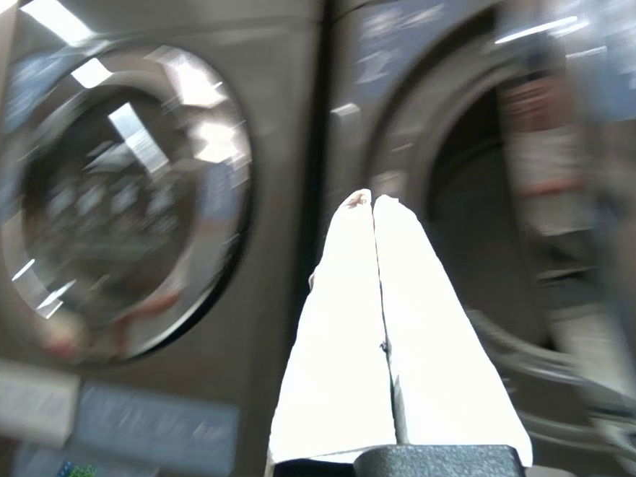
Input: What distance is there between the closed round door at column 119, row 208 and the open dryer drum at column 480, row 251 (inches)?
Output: 24.8 inches
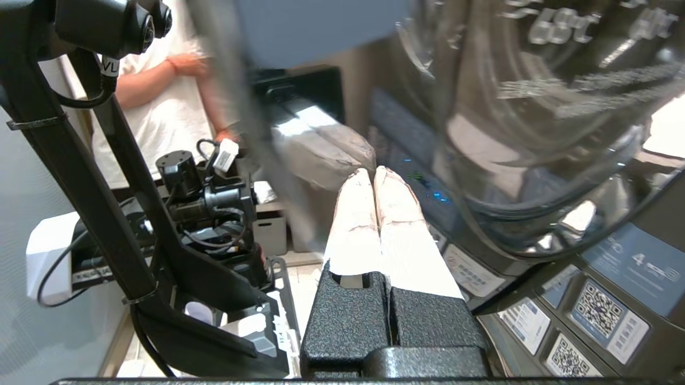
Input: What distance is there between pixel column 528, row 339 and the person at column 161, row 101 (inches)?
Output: 47.2 inches
